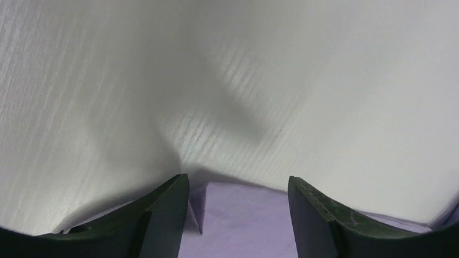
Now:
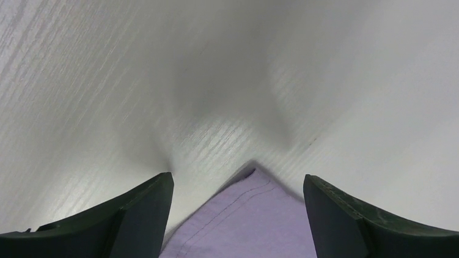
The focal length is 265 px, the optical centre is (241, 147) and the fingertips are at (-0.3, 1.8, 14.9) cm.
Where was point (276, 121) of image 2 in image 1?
[239, 120]
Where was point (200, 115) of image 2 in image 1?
[167, 117]
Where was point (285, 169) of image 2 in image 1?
[258, 165]
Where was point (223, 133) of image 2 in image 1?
[192, 134]
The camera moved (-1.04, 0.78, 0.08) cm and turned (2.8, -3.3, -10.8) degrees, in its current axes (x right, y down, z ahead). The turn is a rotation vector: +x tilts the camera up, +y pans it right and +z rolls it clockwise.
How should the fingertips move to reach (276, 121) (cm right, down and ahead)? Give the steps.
Match in image 1: (239, 120)
Lens distortion: small
Corrected for the turn = (239, 120) rotated by (-2.8, 3.3, 10.8) degrees = (258, 134)
Parallax in x = 258 - 276 = -18 px
Pixels from centre = 258 - 241 = 17 px
Depth = (focal length · move right - pixels from centre · move ahead) / parallax = (265 · (-1.04) - 17 · 0.08) / (-18) = (-275.6 - 1.36) / (-18) = -276.96 / (-18) = 15.4 cm
Right of the camera = (x - centre x) · depth / focal length = (276 - 241) · 15.4 / 265 = 2.0 cm
Down from the camera = (y - centre y) · depth / focal length = (121 - 147) · 15.4 / 265 = -1.5 cm
From the fingertips = (right, down, depth) - fingertips = (2.0, -1.5, 15.4) - (-0.3, 1.8, 14.9) = (2.3, -3.3, 0.5) cm
Would the fingertips close on that exact spot? no
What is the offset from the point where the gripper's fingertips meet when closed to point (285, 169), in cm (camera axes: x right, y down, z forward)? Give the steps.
Match in image 1: (258, 165)
Lens distortion: small
Corrected for the turn = (258, 165) rotated by (-2.8, 3.3, 10.8) degrees = (268, 182)
Parallax in x = 268 - 285 = -17 px
Pixels from centre = 268 - 241 = 27 px
Depth = (focal length · move right - pixels from centre · move ahead) / parallax = (265 · (-1.04) - 27 · 0.08) / (-17) = (-275.6 - 2.16) / (-17) = -277.76 / (-17) = 16.3 cm
Right of the camera = (x - centre x) · depth / focal length = (285 - 241) · 16.3 / 265 = 2.7 cm
Down from the camera = (y - centre y) · depth / focal length = (169 - 147) · 16.3 / 265 = 1.4 cm
From the fingertips = (right, down, depth) - fingertips = (2.7, 1.4, 16.3) - (-0.3, 1.8, 14.9) = (3.0, -0.4, 1.4) cm
Would the fingertips close on that exact spot? maybe
